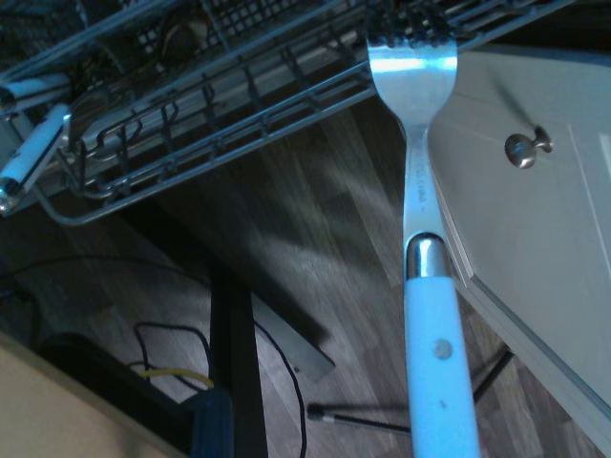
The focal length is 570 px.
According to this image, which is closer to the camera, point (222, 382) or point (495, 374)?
point (222, 382)

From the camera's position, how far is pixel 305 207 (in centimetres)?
120.8

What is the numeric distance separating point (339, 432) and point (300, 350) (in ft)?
0.94

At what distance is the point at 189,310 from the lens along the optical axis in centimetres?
124.0

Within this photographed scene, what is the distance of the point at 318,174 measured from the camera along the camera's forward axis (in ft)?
3.89

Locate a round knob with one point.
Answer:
[528,147]

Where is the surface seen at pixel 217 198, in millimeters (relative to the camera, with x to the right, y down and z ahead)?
(-198, -68, 1172)

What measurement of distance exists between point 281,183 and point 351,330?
40.3 cm

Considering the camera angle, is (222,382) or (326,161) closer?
(222,382)

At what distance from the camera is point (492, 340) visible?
144.3 centimetres

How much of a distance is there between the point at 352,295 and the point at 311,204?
0.809 ft

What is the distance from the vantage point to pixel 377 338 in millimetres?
1365

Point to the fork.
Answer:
(422, 239)

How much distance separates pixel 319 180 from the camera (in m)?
1.19

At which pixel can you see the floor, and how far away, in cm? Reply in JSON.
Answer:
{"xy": [315, 239], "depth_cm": 124.1}

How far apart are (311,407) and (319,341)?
0.19 meters

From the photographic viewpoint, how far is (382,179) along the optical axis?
3.982ft

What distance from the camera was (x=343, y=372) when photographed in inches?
54.58

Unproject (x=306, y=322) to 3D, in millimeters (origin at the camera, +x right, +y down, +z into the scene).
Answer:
(-15, 207, 1318)
